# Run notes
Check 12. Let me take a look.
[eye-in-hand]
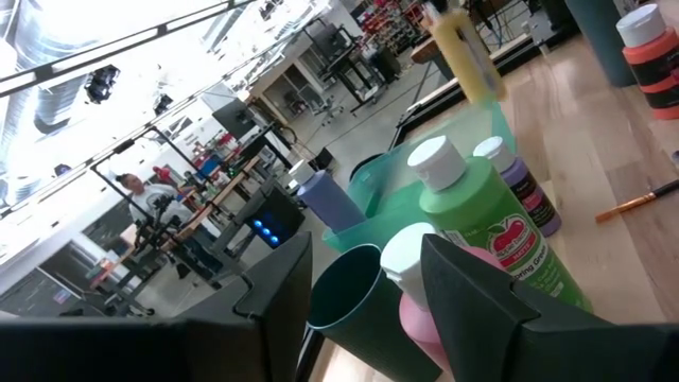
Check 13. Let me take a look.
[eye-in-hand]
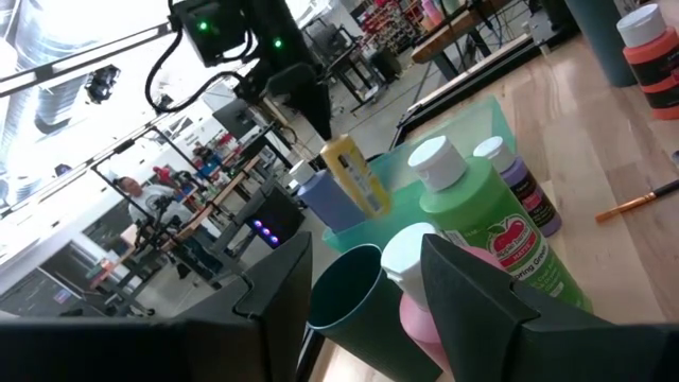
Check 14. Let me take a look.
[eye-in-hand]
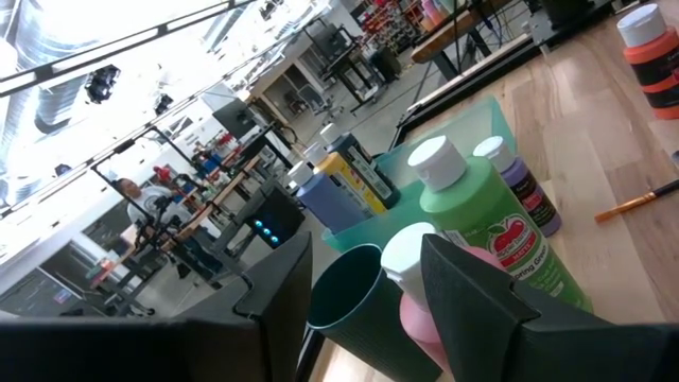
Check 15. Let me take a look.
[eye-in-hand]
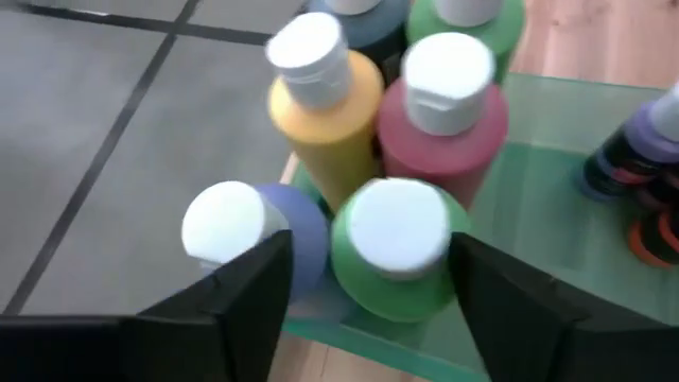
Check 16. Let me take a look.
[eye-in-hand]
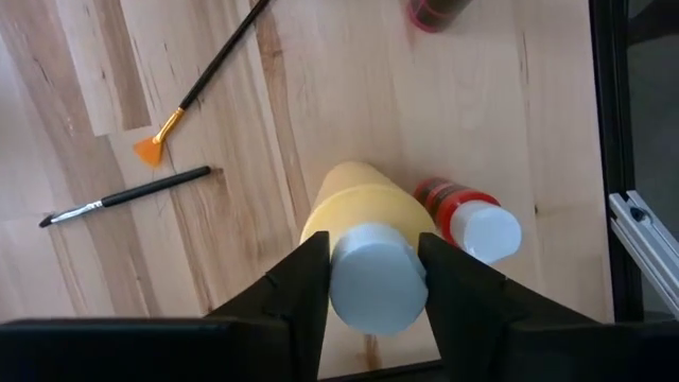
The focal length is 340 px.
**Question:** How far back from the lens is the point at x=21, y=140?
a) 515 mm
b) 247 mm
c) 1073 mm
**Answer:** b) 247 mm

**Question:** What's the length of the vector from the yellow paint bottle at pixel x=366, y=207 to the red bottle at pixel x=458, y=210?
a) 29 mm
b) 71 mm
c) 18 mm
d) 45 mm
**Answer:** b) 71 mm

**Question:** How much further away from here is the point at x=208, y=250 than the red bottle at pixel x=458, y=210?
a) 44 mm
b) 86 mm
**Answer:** b) 86 mm

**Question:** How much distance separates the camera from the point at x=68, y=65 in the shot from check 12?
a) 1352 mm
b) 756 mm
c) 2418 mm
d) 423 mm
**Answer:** c) 2418 mm

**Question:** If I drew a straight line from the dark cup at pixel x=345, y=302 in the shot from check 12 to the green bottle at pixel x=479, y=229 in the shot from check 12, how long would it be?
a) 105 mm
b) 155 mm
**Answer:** b) 155 mm

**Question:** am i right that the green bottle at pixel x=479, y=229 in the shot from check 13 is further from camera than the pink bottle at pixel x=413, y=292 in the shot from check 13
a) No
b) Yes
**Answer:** b) Yes

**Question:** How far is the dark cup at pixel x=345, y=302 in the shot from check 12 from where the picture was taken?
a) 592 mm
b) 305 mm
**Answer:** b) 305 mm

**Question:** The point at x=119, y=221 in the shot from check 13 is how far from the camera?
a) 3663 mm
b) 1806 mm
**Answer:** a) 3663 mm

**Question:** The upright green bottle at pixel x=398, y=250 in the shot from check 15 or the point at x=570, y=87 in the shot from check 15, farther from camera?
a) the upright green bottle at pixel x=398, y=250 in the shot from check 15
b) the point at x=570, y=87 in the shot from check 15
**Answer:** b) the point at x=570, y=87 in the shot from check 15

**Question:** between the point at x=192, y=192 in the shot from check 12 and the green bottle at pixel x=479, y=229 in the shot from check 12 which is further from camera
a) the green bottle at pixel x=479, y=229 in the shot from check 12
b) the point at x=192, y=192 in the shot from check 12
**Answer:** b) the point at x=192, y=192 in the shot from check 12

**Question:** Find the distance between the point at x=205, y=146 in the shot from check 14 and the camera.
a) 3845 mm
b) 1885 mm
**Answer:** a) 3845 mm

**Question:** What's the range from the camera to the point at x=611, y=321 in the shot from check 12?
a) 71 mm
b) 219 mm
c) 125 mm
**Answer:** b) 219 mm

